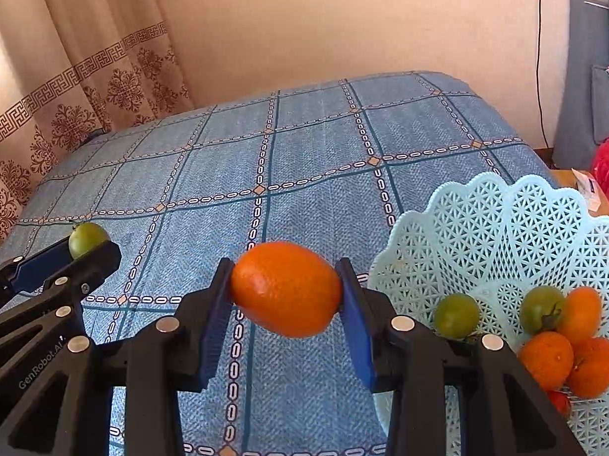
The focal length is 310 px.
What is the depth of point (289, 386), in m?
0.171
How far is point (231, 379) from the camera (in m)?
0.182
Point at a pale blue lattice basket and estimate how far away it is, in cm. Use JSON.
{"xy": [488, 240], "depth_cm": 18.7}
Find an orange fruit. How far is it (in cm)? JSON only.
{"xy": [284, 287], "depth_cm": 9.8}
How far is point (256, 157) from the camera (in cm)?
37.8
